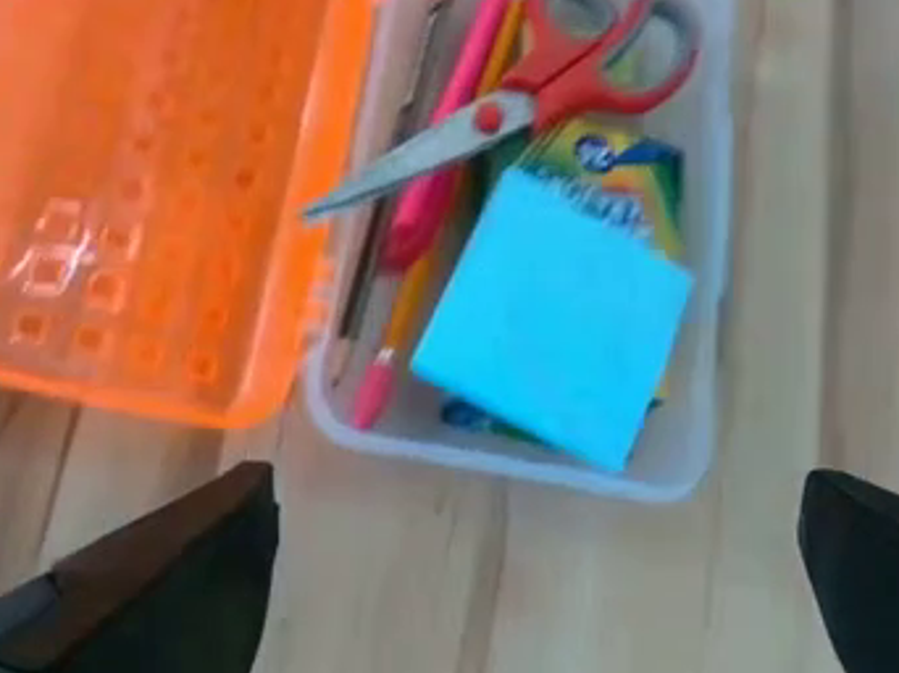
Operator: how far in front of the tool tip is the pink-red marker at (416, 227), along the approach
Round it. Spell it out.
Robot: Twenty centimetres
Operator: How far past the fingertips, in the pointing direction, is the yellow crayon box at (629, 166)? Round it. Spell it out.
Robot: Twenty-two centimetres
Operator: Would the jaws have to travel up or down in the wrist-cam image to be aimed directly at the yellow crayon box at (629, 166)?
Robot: Up
